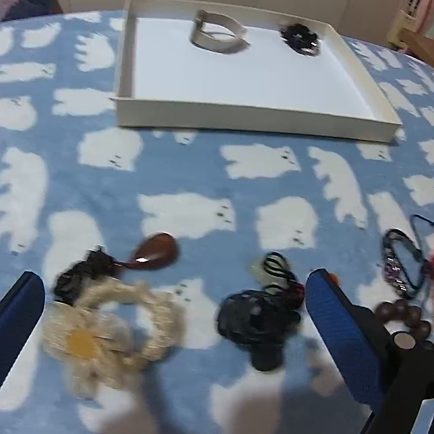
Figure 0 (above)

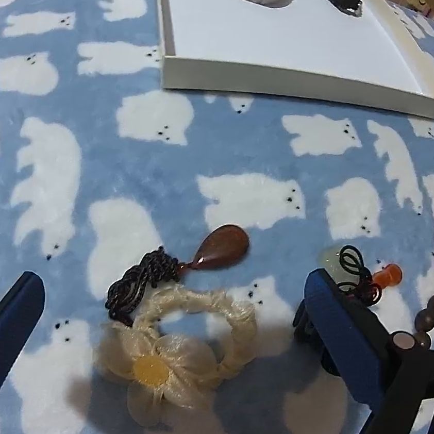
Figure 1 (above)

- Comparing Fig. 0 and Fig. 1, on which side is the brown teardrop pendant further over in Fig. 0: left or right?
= left
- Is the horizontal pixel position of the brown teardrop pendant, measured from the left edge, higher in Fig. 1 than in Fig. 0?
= yes
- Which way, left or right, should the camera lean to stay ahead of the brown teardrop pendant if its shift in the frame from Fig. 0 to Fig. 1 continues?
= right
